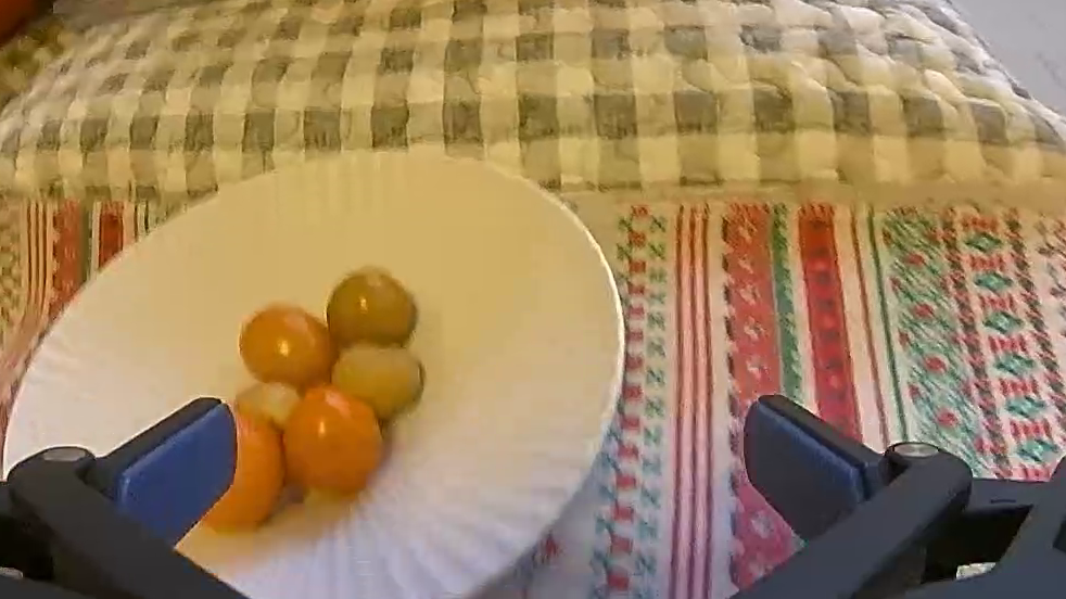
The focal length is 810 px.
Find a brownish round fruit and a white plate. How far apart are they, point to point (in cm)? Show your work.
Brownish round fruit: at (372, 309), depth ≈ 26.7 cm
White plate: at (517, 343), depth ≈ 25.2 cm
Gap in the image plane ≈ 4.8 cm
Depth gap = 26.7 − 25.2 = 1.5 cm
Total distance = √(gap in the image plane² + depth gap²) = √(4.8² + 1.5²) = 5.0 cm
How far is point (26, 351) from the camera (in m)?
0.340
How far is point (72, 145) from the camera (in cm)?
35.6
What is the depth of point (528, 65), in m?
0.324
